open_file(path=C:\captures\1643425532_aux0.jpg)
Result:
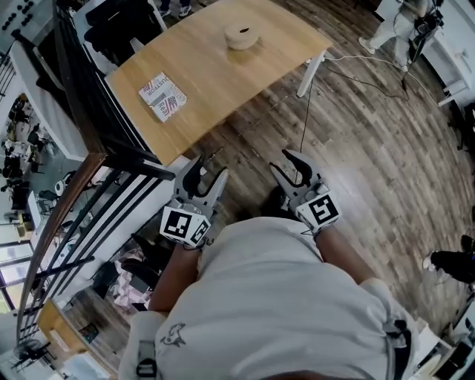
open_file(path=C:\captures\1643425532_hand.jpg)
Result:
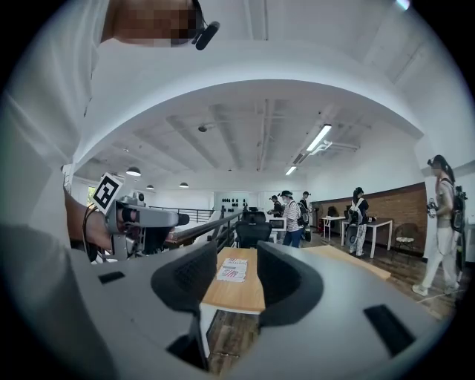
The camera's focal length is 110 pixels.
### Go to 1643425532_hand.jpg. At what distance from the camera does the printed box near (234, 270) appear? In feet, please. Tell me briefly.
Close to 2.3 feet.

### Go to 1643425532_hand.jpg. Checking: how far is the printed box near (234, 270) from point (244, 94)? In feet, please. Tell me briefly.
Somewhere around 4.6 feet.

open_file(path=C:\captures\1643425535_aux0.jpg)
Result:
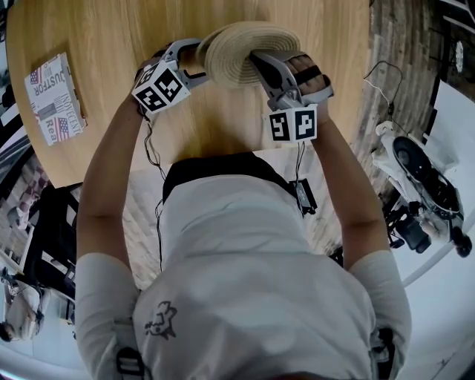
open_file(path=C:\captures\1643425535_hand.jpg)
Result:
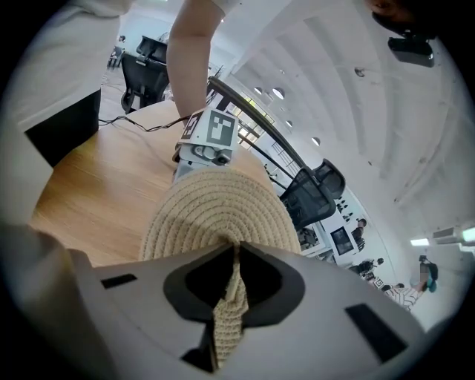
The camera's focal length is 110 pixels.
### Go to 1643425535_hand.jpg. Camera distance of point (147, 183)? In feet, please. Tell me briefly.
0.7 feet, roughly.

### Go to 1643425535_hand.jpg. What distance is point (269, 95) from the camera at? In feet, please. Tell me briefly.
Somewhere near 17.1 feet.

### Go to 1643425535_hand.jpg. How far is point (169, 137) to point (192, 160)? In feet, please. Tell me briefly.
Roughly 0.9 feet.

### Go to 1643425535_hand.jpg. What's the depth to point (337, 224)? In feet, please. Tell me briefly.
About 3.1 feet.

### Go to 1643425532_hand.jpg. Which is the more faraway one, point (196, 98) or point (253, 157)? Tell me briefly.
Point (253, 157) sits farther back.

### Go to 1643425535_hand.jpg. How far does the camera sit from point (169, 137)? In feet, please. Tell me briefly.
About 1.1 feet.

